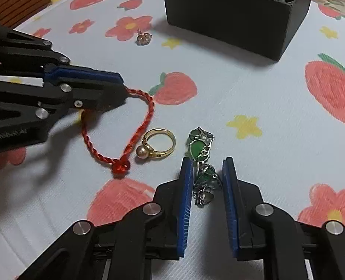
(1) please estimate depth for the spot at column 189, row 13
Solution: roughly 19.5 cm
(2) please estimate depth for the spot at column 135, row 183
Solution: roughly 13.4 cm
(3) please estimate depth for the green pendant @ column 200, row 149
Solution: roughly 13.8 cm
(4) please estimate depth for the spot at column 122, row 64
Solution: roughly 19.6 cm
(5) please estimate depth for the spot at column 52, row 52
Solution: roughly 14.4 cm
(6) please estimate depth for the spot at column 256, row 104
Solution: roughly 15.4 cm
(7) Depth estimate for the spot at column 245, row 69, please.
Solution: roughly 17.5 cm
